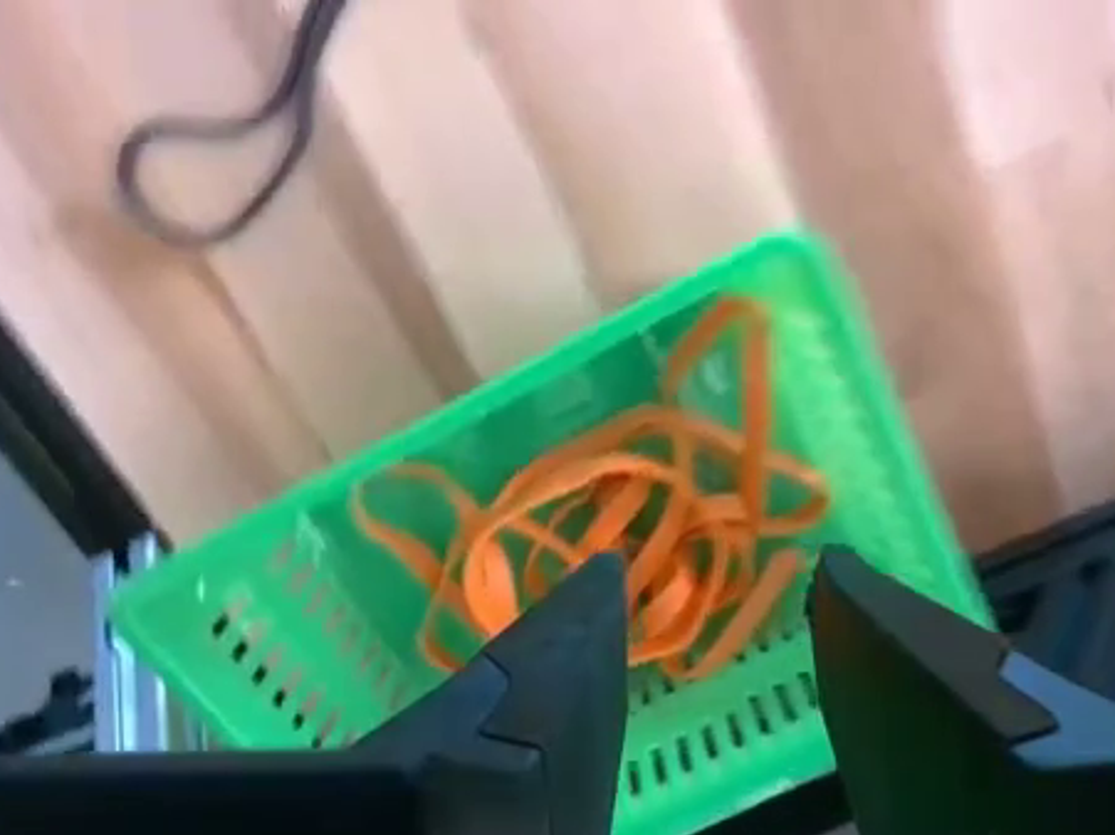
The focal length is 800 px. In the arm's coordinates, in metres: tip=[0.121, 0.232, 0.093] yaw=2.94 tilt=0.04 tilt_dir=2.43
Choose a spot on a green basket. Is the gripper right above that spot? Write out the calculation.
Green basket: pixel (273, 616)
Going straight down, the gripper lands at: (683, 377)
Offset right in the image ≈ -0.097 m
Offset up in the image ≈ -0.048 m
Image right, in the arm's axes = (cos(yaw), sin(yaw)) = (cos(2.94), sin(2.94)) = (-0.980, 0.200)
Image up, in the arm's axes = (-sin(yaw), cos(yaw)) = (-0.200, -0.980)
Move = offset right × image right + offset up × image up = -0.097 × (-0.980, 0.200) + (-0.048) × (-0.200, -0.980) = (0.105, 0.028) m
New position = tip + move = (0.121, 0.232) + (0.105, 0.028) = (0.226, 0.260) m
Length of the move = √(0.105² + 0.028²) = 0.109 m
Lined up (within 0.02 m)? 0.109 ≥ 0.02, so no
